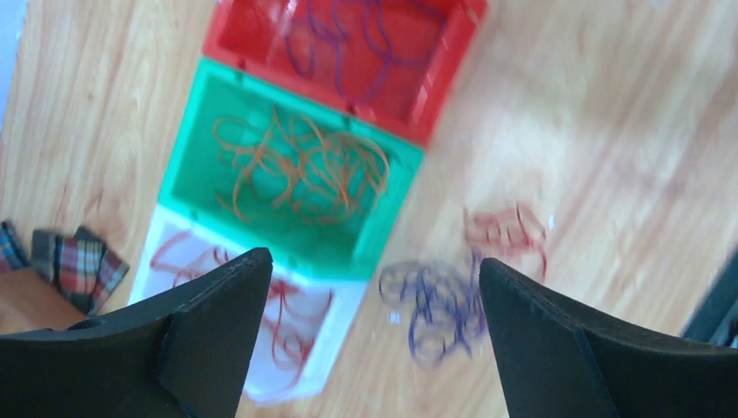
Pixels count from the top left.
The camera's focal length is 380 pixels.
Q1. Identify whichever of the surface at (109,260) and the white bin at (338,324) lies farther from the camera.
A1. The surface at (109,260).

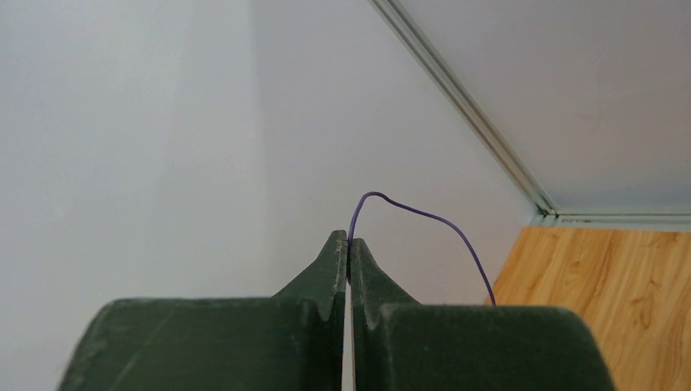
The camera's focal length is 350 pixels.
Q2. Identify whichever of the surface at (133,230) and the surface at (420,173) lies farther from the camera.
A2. The surface at (420,173).

